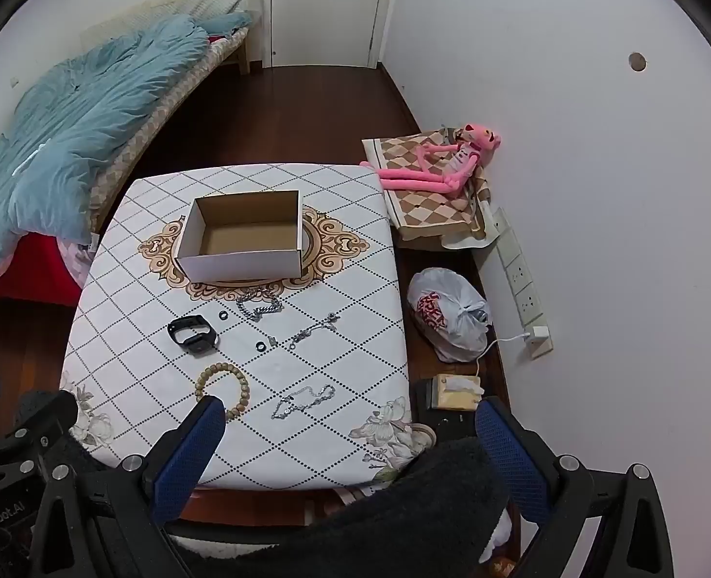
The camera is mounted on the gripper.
Question: Give me the depth of the point at (317, 115). Give it in mm.
Answer: Roughly 1492 mm from the viewpoint.

Question: Give me the depth of the point at (463, 334). Give it in mm.
Answer: Roughly 761 mm from the viewpoint.

Question: Give me the depth of the point at (126, 403). Give it in mm.
Answer: Roughly 310 mm from the viewpoint.

